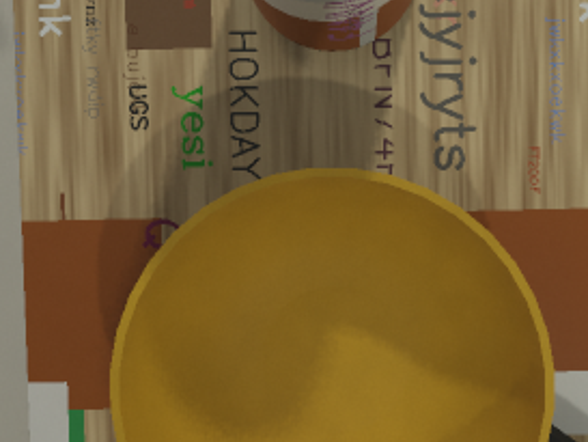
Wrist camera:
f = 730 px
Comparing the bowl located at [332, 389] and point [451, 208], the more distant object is the bowl located at [332, 389].
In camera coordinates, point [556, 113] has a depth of 27.5 cm.
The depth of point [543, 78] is 27.5 cm.
